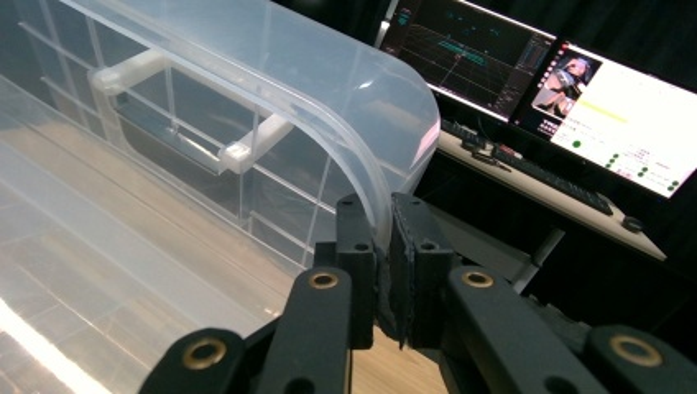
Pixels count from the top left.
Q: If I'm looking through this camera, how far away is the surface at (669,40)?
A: 1391 millimetres
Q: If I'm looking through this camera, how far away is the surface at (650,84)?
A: 1264 millimetres
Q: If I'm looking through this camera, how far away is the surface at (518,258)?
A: 1555 millimetres
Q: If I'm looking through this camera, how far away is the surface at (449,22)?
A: 1441 millimetres
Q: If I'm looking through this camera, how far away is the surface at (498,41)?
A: 1406 millimetres
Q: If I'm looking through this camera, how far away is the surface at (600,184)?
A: 1513 millimetres
